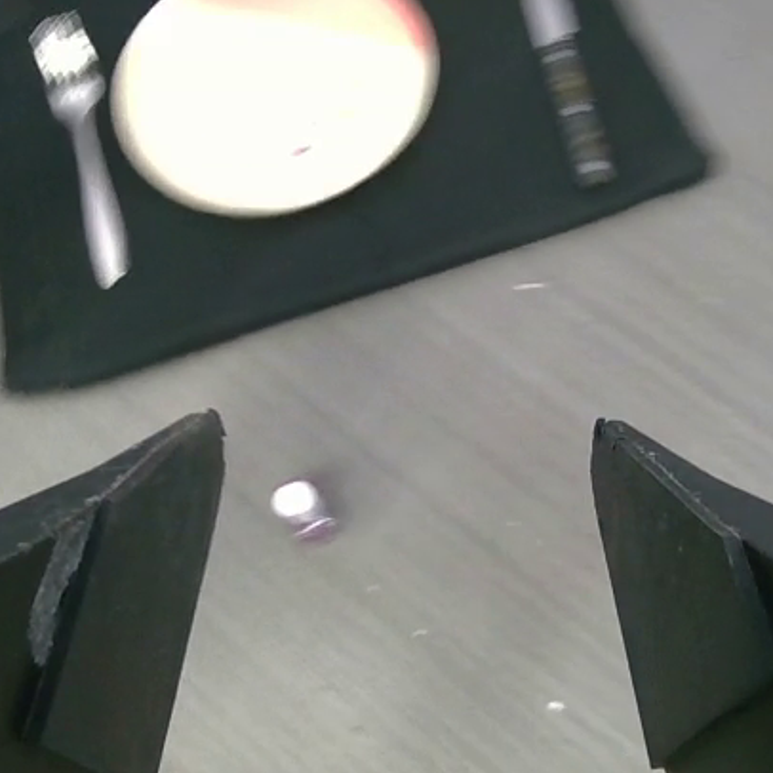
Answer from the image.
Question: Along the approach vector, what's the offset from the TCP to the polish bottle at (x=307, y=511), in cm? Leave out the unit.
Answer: 9.2

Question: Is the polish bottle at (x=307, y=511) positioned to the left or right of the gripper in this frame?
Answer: left

